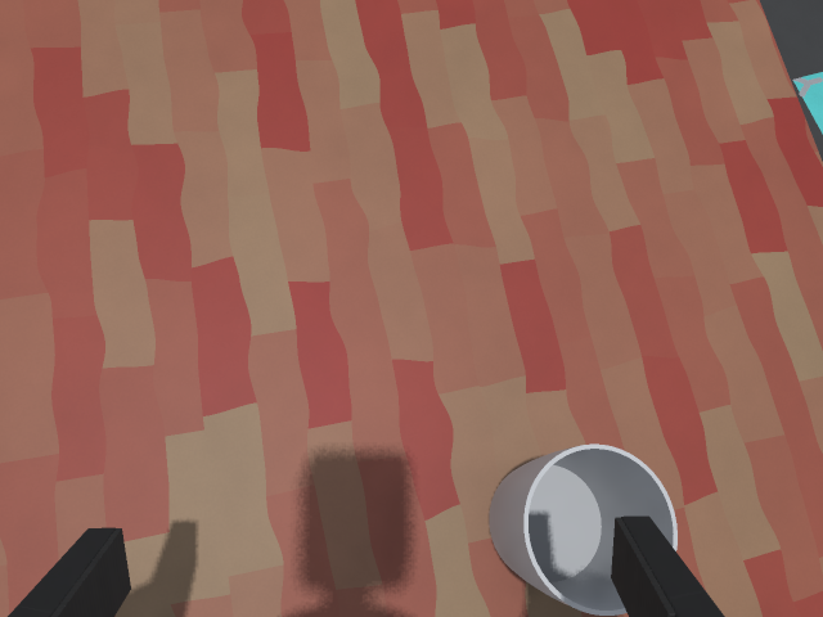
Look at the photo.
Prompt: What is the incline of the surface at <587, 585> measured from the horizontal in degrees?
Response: 85°

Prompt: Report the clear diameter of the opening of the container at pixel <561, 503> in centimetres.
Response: 5 centimeters

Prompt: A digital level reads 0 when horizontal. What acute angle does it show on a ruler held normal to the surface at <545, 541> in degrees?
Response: 90°

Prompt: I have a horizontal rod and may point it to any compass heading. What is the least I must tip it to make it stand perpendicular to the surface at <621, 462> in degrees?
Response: 2°

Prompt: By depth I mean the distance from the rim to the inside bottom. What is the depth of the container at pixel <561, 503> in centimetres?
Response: 4 centimeters

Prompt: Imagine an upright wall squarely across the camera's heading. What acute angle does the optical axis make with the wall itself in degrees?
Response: 19°

